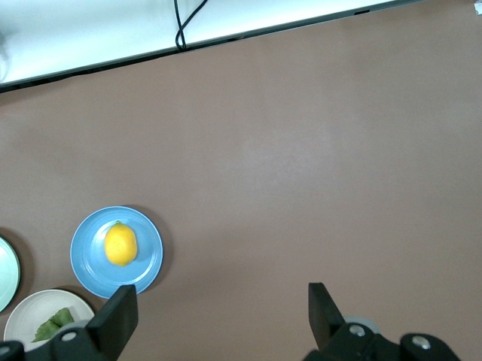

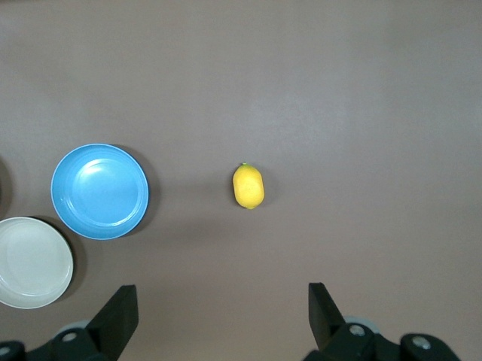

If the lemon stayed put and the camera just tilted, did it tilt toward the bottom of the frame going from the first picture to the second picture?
yes

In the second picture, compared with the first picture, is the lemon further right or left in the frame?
right

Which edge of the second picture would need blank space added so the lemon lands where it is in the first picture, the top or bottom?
top

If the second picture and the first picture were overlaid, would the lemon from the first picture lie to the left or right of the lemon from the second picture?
left

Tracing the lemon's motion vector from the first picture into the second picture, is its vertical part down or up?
up

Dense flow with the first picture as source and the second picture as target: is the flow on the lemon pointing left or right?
right

